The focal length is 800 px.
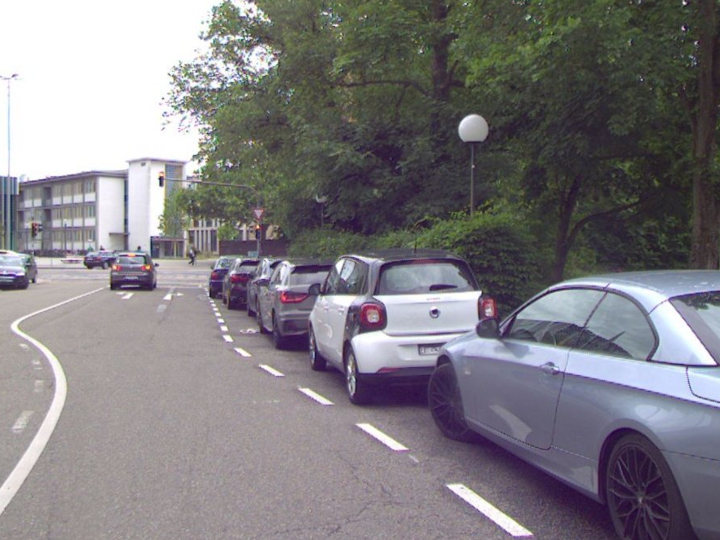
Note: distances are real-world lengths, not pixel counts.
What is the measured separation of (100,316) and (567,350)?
14216 mm

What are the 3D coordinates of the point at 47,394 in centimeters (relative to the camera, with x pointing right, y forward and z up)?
(-325, 807, -125)

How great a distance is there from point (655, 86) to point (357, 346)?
37.4ft

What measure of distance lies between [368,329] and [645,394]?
4.19 metres

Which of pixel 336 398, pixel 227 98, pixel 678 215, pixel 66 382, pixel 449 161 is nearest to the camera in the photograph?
pixel 336 398

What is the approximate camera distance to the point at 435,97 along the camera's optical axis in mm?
22096

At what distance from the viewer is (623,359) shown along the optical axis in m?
4.42

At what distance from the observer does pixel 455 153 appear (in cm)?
2213

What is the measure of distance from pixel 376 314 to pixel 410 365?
1.97 feet

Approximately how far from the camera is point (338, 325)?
28.9 ft

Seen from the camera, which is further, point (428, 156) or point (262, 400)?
point (428, 156)

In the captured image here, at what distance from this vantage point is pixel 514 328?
6.01 metres

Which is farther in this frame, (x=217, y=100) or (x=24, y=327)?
(x=217, y=100)

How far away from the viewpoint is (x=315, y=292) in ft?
34.2

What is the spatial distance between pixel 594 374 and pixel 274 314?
8.54m

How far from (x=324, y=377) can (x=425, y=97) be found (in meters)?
14.1

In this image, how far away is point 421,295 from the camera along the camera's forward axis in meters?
8.19

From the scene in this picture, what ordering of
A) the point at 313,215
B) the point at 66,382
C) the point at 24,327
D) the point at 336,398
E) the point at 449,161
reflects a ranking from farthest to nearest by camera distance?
the point at 313,215 > the point at 449,161 > the point at 24,327 > the point at 66,382 > the point at 336,398

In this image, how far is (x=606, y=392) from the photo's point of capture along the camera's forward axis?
4464 millimetres

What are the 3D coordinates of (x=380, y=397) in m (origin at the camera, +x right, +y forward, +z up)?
(0.18, 8.21, -1.24)

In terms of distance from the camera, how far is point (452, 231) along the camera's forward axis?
1360 centimetres

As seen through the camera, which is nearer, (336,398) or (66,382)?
(336,398)

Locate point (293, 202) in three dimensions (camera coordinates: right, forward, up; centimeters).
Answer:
(-295, 3470, 282)
